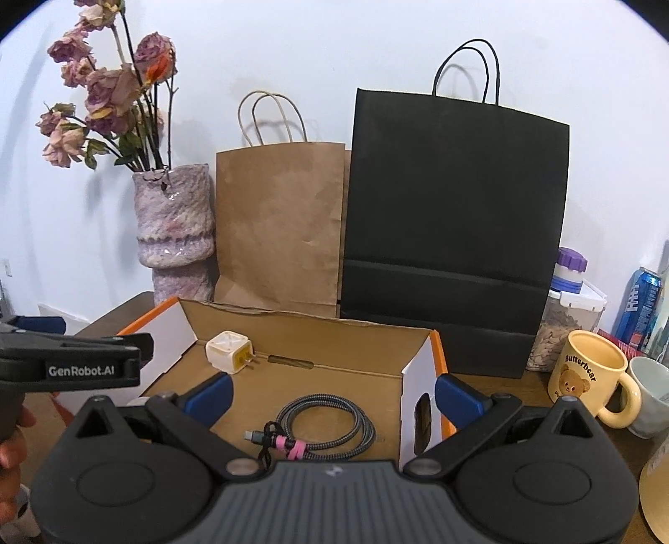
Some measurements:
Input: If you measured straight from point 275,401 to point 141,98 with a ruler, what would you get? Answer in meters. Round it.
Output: 0.43 metres
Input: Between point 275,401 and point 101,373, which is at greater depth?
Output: point 275,401
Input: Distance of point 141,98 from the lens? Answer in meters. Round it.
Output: 0.29 metres
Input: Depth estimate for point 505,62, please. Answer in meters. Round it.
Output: 0.30 metres
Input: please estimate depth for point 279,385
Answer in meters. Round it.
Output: 0.34 metres
